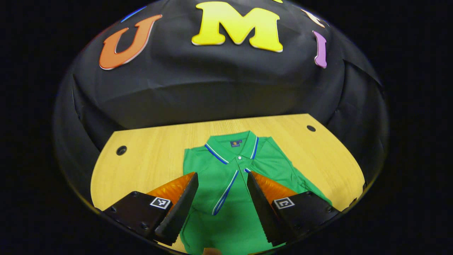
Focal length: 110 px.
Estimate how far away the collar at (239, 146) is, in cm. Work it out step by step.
Real size ≈ 15.3 cm
Edge pixels: (209, 151), (257, 144)
Size in the image = √((257 - 209)² + (151 - 144)²) = 49 px
Distance from the camera = focal length · real size / size in the image = 110 · 15.3 / 49 = 34.3 cm
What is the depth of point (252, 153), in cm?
32.9
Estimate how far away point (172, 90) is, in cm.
34.4
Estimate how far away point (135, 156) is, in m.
0.284
